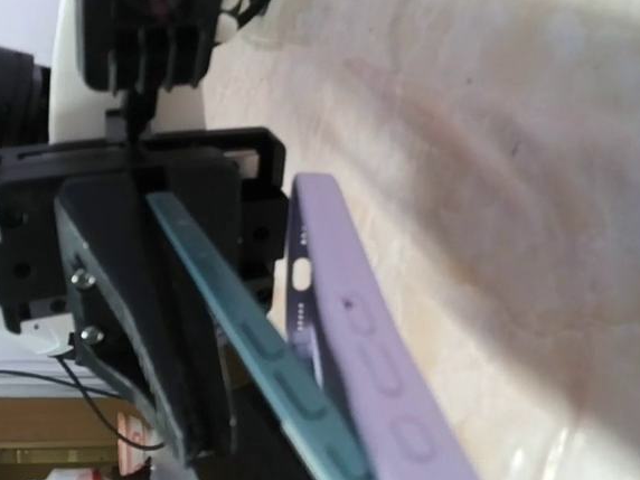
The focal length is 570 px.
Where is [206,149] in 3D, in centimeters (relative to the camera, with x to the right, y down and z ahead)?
(-3.5, -2.8, 17.3)

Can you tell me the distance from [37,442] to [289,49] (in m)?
1.639

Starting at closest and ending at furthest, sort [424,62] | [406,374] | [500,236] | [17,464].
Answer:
[406,374] < [500,236] < [424,62] < [17,464]

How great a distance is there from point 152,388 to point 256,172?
0.301ft

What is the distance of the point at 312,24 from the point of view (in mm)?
341

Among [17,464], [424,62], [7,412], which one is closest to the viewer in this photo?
[424,62]

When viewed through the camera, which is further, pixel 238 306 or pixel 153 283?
pixel 153 283

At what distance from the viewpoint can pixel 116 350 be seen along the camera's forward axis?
0.165 meters

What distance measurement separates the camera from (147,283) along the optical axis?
13.4 centimetres

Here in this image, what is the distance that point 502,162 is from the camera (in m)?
0.175

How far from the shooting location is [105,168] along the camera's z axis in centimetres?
15.5

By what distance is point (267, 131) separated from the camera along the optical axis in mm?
195

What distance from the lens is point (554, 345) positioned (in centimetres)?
15.0

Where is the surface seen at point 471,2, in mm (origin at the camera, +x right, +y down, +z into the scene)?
(54, -85, 192)

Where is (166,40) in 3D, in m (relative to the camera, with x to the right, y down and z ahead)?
(-0.038, -0.049, 0.135)

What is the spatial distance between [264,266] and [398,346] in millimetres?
130

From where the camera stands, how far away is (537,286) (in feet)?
0.517

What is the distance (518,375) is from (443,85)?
0.357 feet

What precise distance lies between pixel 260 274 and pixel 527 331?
96 mm

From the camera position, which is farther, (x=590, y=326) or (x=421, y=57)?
(x=421, y=57)

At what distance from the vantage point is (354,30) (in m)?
0.284

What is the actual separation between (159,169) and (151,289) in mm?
41

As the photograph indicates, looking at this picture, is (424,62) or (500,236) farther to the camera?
(424,62)
